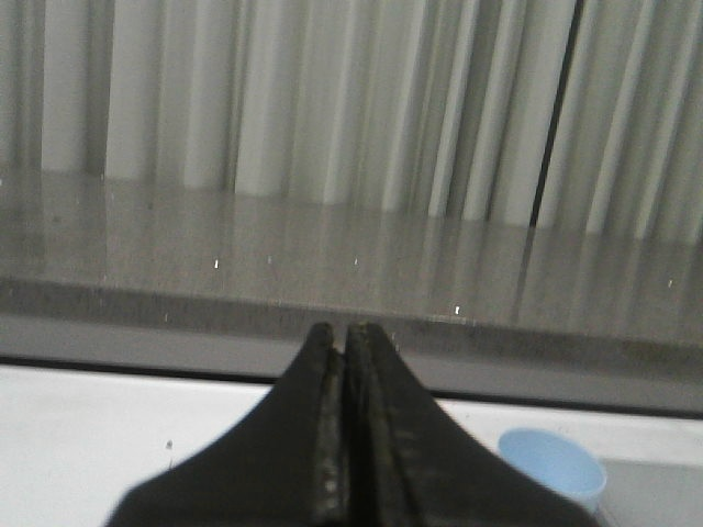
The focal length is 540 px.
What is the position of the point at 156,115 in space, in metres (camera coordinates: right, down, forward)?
(-0.424, -0.267, 1.172)

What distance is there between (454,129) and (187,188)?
0.594 metres

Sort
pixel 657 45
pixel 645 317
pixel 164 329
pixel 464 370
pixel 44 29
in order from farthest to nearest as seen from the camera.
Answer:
pixel 657 45, pixel 44 29, pixel 645 317, pixel 464 370, pixel 164 329

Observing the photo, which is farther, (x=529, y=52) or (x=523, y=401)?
(x=529, y=52)

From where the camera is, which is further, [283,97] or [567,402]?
[283,97]

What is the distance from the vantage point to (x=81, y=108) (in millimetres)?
1133

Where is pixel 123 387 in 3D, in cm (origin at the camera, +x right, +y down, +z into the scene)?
(-23.8, 15.4, 56.6)

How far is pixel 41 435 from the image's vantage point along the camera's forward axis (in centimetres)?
46.9

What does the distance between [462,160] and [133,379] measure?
0.874 metres

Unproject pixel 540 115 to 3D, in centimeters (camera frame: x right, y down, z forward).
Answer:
(41.3, -27.0, 118.7)

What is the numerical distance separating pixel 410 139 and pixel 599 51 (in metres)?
0.450

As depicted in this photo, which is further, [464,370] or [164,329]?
[464,370]

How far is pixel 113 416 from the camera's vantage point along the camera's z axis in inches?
20.09

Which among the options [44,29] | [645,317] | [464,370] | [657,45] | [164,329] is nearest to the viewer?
[164,329]

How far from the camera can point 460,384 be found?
62.6 centimetres

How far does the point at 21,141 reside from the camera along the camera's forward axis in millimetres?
1154

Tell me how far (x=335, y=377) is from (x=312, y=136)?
1123 mm

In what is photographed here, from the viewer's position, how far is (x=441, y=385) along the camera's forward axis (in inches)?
24.61

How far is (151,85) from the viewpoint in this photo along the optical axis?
3.734 ft

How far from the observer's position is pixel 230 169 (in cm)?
123.8

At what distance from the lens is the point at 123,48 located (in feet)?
3.583

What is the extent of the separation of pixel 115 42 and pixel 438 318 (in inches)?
35.11

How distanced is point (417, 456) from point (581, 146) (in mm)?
1291
